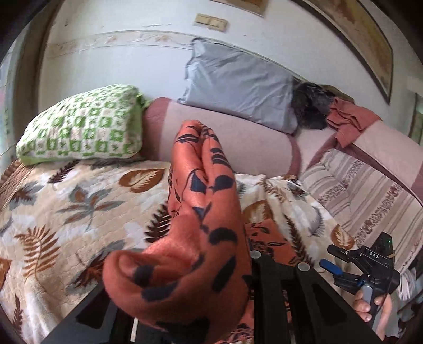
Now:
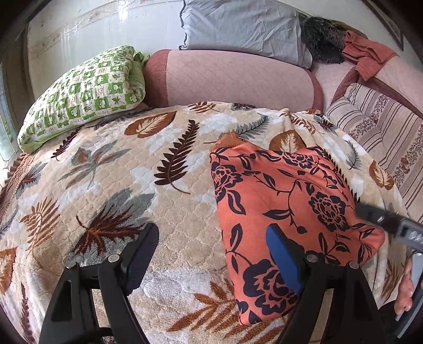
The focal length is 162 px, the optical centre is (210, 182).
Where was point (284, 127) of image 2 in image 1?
[257, 197]
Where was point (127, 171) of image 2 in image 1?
[122, 224]
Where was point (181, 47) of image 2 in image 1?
[180, 100]
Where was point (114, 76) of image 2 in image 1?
[117, 122]
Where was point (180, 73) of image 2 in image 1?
[175, 130]
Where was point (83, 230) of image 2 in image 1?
[84, 267]
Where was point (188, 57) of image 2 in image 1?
[185, 114]
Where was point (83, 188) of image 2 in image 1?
[81, 229]
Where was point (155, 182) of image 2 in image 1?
[145, 239]
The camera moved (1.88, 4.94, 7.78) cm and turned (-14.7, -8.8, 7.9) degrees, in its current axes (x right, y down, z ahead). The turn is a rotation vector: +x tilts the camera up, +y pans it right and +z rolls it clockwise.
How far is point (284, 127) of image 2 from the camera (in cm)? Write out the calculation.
In image 1: (257, 197)
Lens distortion: too large to triangulate
Estimated depth ≈ 41.7 cm
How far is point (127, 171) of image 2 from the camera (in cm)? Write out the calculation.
In image 1: (122, 224)
Lens distortion: too large to triangulate
Estimated depth ≈ 27.3 cm
